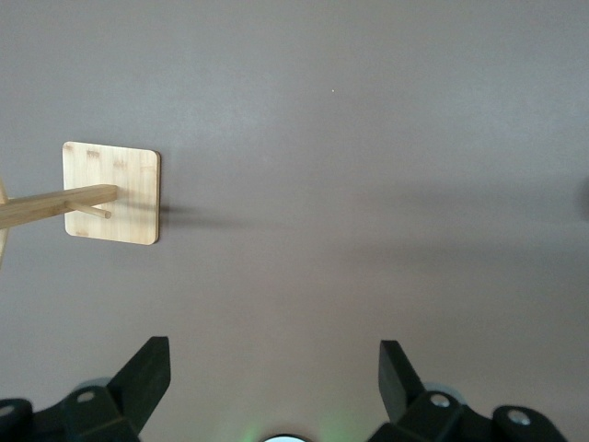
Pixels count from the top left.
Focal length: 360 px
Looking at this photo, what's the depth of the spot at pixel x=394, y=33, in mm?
It's roughly 531 mm from the lens.
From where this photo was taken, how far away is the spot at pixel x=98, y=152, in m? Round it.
About 0.58 m.
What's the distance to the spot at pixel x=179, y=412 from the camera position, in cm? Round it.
That's 68 cm.
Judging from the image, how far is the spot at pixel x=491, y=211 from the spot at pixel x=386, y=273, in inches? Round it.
I get 8 in.
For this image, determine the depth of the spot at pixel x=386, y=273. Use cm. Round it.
About 61 cm from the camera.
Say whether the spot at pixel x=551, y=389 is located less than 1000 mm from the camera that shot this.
Yes
